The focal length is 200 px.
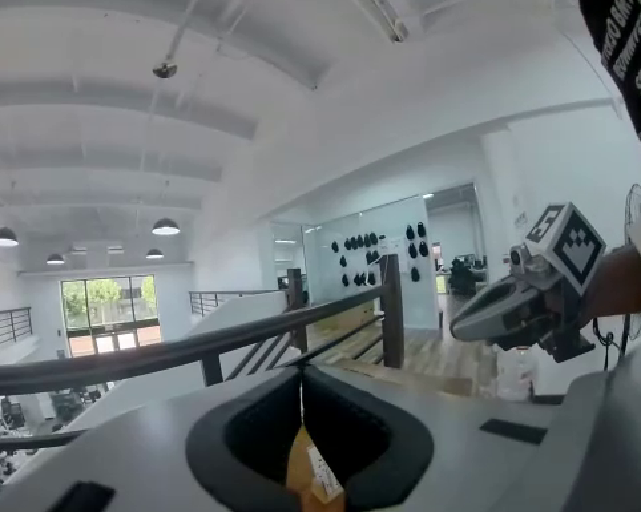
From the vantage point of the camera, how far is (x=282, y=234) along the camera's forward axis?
477.9cm

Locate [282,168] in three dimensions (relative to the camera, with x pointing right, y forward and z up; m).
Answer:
(-0.518, 2.719, 1.260)

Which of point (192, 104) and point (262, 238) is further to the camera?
point (262, 238)

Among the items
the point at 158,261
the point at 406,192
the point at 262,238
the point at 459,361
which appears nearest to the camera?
the point at 459,361

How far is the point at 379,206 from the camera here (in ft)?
12.484

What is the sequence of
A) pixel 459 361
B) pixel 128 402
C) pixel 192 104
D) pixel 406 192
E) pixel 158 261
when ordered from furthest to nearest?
1. pixel 158 261
2. pixel 406 192
3. pixel 192 104
4. pixel 459 361
5. pixel 128 402

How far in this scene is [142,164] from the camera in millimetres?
2261

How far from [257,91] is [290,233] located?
3060 millimetres

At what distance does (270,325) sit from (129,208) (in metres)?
5.713

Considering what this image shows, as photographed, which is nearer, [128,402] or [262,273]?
[128,402]

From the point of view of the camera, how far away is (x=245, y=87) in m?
2.158

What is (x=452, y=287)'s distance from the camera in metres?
5.320

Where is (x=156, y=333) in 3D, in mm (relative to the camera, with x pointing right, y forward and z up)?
(-5148, 4832, -2409)

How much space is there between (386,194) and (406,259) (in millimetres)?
1188

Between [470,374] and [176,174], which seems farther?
[176,174]

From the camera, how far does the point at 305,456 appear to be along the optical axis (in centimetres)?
36.6

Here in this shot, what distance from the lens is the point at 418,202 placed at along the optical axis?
3353mm

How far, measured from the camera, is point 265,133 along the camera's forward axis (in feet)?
9.702

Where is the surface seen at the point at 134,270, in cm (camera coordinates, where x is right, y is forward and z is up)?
(-502.9, 413.8, -32.6)

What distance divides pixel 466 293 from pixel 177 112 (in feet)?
24.156

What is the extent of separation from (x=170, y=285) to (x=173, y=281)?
14.4 cm

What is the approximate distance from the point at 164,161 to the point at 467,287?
7843 millimetres

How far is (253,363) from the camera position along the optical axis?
203.6cm
